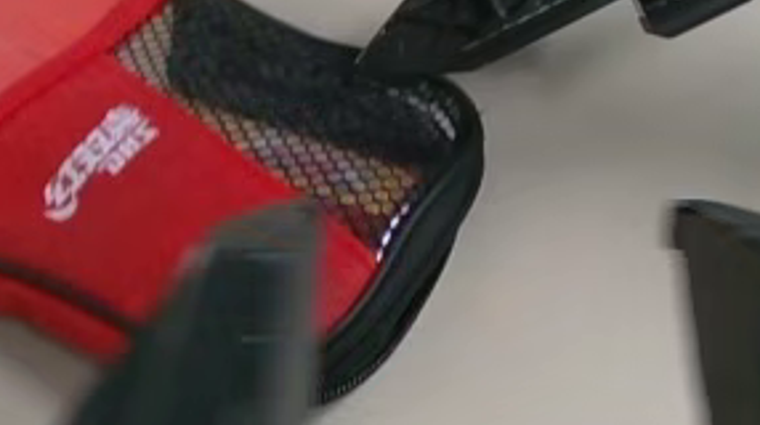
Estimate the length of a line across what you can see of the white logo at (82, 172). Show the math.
True span ≈ 3.7 cm
Edge pixels: (46, 209), (142, 113)
Span in pixels = √((142 - 46)² + (209 - 113)²) = 136 px
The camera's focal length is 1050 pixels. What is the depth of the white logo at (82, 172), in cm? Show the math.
Distance from the camera = focal length × true span / span in pixels = 1050 × 3.7 / 136 = 28.6 cm
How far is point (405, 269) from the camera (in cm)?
26.5
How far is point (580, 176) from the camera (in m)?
0.309
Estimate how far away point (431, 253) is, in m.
0.274
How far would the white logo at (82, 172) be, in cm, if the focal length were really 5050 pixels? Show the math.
Distance from the camera = focal length × true span / span in pixels = 5050 × 3.7 / 136 = 137.4 cm
